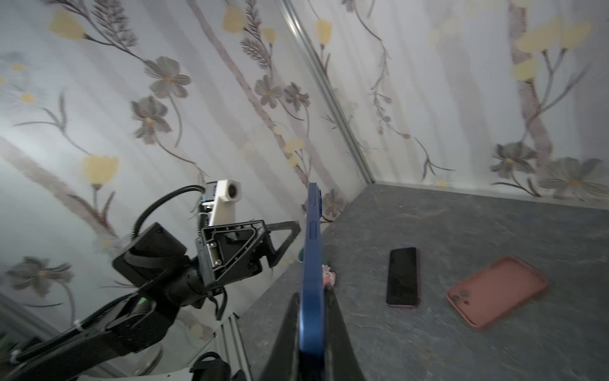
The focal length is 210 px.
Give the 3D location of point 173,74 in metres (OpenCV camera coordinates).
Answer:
(-0.399, -0.289, 0.614)

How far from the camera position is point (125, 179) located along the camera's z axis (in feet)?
1.906

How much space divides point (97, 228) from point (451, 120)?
0.974 metres

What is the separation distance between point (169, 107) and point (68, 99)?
204 mm

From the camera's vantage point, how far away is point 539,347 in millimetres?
316

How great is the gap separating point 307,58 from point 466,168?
0.631 m

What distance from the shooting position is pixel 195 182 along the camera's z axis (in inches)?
26.26

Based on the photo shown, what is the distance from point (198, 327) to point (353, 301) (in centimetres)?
52.2

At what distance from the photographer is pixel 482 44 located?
449 mm

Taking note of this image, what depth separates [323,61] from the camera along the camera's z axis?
2.586 ft

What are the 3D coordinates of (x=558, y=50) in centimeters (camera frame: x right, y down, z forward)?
(43.3, -21.7, 37.7)

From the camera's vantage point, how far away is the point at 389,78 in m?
0.647

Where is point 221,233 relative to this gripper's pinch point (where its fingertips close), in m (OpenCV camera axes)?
(-0.113, 0.009, 0.174)

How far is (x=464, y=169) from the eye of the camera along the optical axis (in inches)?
24.75

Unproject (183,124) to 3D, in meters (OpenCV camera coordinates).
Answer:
(-0.383, -0.160, 0.638)

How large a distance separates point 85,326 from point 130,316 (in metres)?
0.069

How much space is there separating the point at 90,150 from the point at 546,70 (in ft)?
3.332

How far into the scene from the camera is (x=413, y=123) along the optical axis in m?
0.673

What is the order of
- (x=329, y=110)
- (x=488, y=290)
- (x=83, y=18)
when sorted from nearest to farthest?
(x=488, y=290), (x=83, y=18), (x=329, y=110)

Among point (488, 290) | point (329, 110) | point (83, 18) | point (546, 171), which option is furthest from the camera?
point (329, 110)

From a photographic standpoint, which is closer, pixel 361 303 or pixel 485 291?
pixel 485 291

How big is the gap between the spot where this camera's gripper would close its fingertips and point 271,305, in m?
0.681

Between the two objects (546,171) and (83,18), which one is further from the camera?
(83,18)

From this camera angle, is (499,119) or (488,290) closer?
(488,290)

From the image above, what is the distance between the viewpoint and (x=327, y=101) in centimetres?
86.1

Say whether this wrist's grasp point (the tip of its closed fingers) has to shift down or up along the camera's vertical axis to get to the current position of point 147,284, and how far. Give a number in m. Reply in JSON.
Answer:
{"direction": "down", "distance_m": 0.084}

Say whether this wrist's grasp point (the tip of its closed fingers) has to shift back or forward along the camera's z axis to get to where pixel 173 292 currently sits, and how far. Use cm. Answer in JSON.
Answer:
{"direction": "forward", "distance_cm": 21.8}
